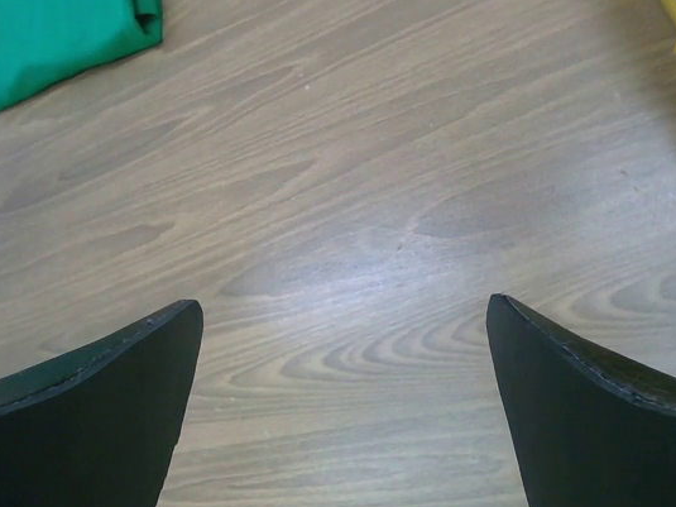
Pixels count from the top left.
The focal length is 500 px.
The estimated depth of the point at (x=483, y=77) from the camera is 29.5 cm.
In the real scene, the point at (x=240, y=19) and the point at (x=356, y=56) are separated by 10.9 cm, point to point.
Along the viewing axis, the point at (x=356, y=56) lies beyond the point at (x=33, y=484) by 25.9 cm.
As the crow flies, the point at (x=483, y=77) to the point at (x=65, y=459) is 28.6 cm.
